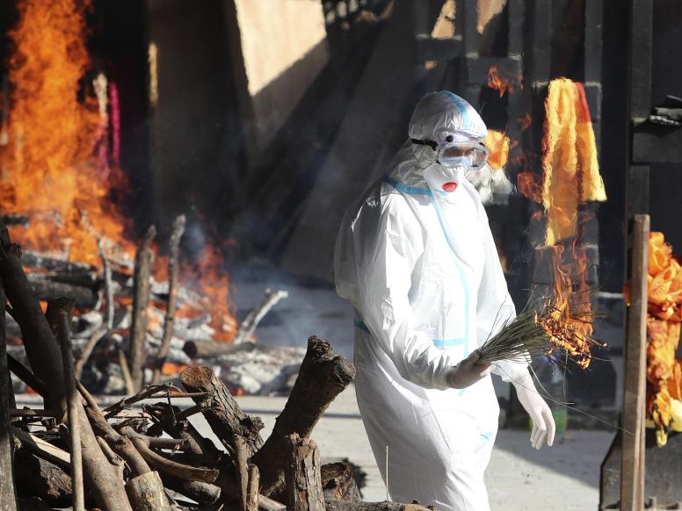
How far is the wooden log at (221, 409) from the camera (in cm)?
825.8
